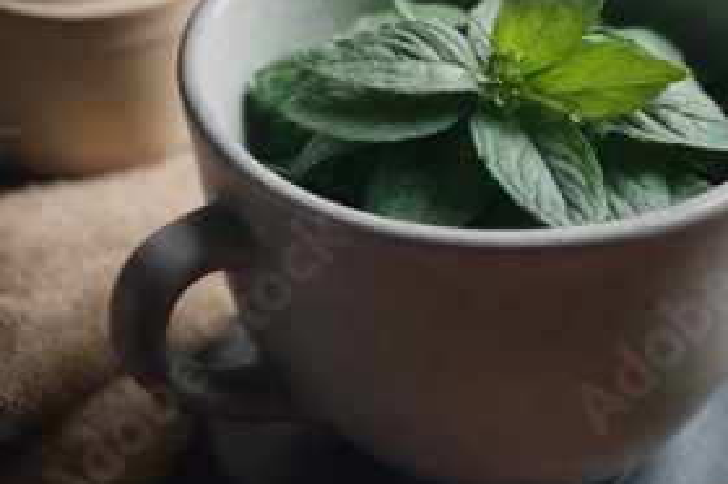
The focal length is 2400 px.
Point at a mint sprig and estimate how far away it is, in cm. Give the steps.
Pixel: (495, 107)
Opposite edges: (245, 113), (718, 107)
Apparent size = sqrt((718 - 245)^2 + (113 - 107)^2) = 473 px
Real size ≈ 7.8 cm
Depth = focal length * real size / apparent size = 2400 * 7.8 / 473 = 39.6 cm
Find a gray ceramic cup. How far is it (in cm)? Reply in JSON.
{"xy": [487, 300], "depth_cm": 36.4}
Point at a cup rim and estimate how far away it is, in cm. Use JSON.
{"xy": [521, 240], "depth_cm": 35.9}
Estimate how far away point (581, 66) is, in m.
0.395
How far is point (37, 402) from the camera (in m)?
0.420
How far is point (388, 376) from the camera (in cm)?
38.0
